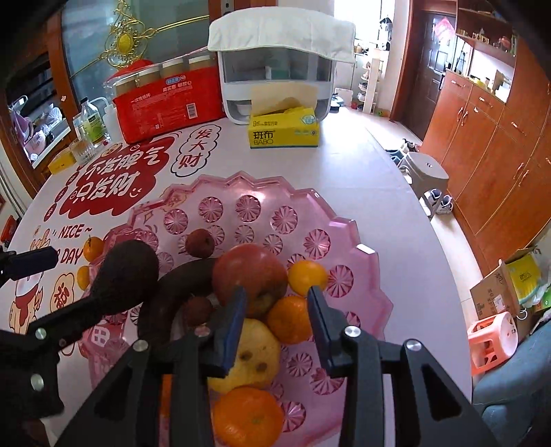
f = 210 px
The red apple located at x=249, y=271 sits 163 mm from the camera.
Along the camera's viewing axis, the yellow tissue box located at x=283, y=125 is 346 mm out.
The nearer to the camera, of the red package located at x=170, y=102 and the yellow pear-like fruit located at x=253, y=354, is the yellow pear-like fruit.
